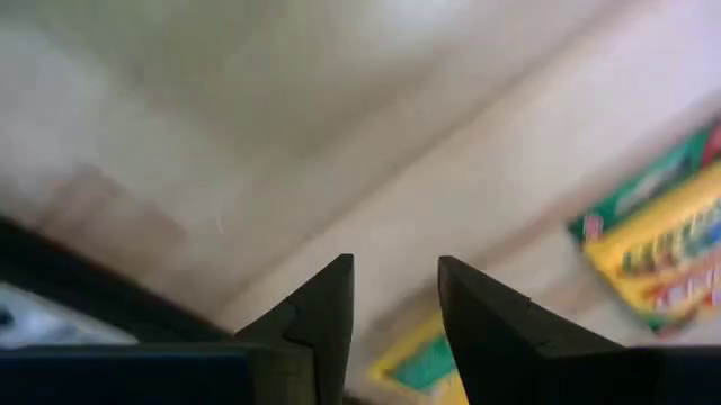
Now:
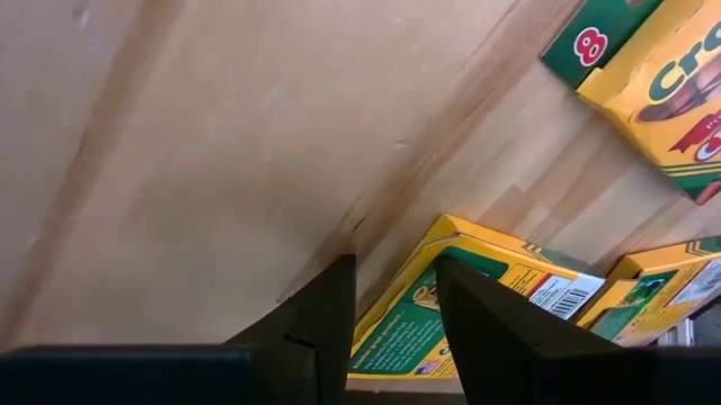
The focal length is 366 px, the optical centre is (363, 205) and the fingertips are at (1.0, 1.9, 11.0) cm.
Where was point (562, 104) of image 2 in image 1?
[570, 254]
